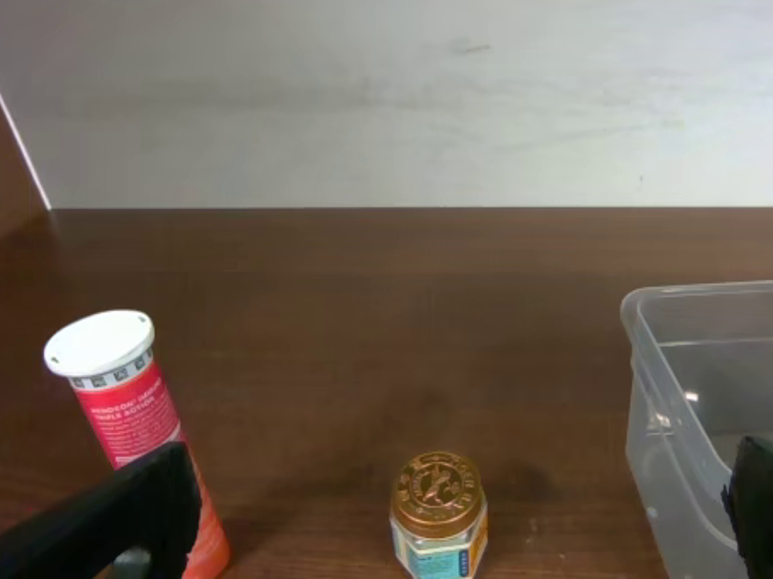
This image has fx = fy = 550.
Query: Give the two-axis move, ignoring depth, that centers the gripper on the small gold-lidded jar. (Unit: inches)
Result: To point right at the small gold-lidded jar, I need to shift 0.5 inches to the left and 4.7 inches down.
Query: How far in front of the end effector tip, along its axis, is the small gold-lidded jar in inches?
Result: The approach-axis offset between the TCP and the small gold-lidded jar is 3.9 inches.
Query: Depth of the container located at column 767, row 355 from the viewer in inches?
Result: The scene depth at the container located at column 767, row 355 is 12.4 inches.
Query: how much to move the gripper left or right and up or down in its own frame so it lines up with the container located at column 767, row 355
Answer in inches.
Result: To line the gripper up with the container located at column 767, row 355 in its own frame, it should move 6.7 inches to the right and 4.2 inches down.
